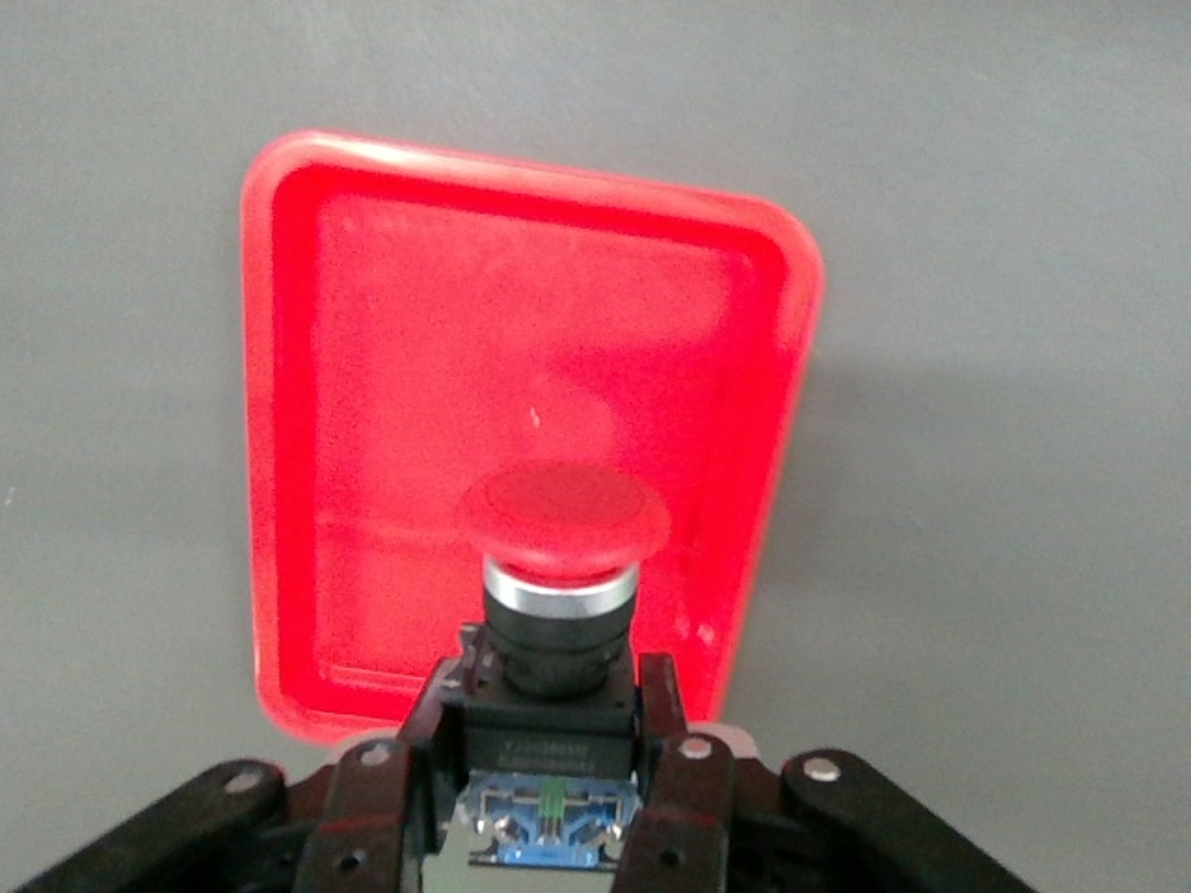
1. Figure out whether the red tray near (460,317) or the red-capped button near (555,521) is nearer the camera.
red-capped button
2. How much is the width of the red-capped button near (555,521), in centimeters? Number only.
3.9
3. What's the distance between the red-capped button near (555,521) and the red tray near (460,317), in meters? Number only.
0.254
